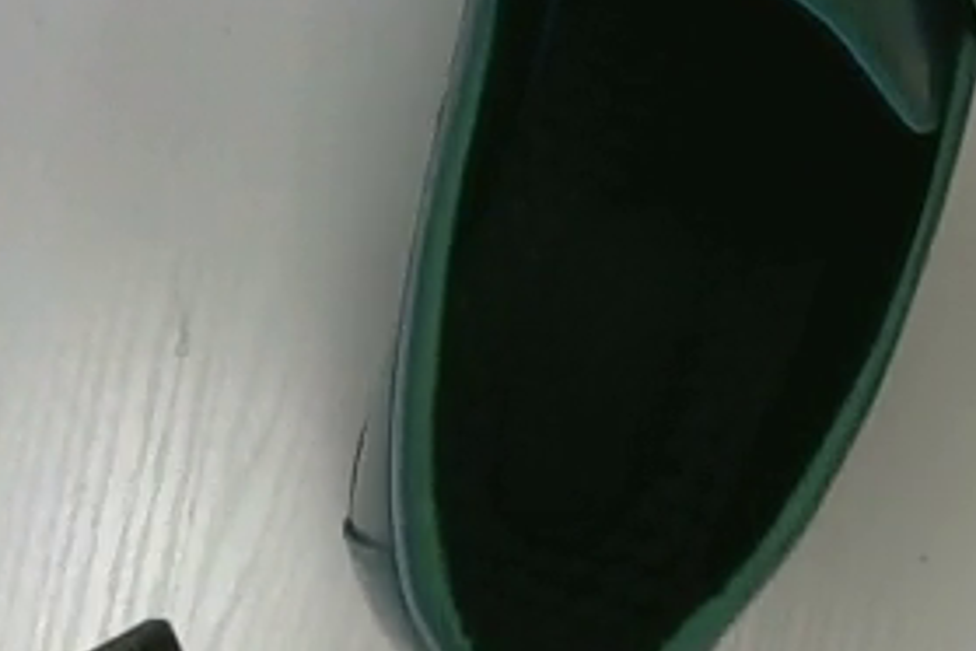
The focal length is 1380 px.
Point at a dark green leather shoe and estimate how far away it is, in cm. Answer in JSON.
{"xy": [603, 162], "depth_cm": 26.8}
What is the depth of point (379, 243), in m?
0.282
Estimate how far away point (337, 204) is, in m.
0.280
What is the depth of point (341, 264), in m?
0.281
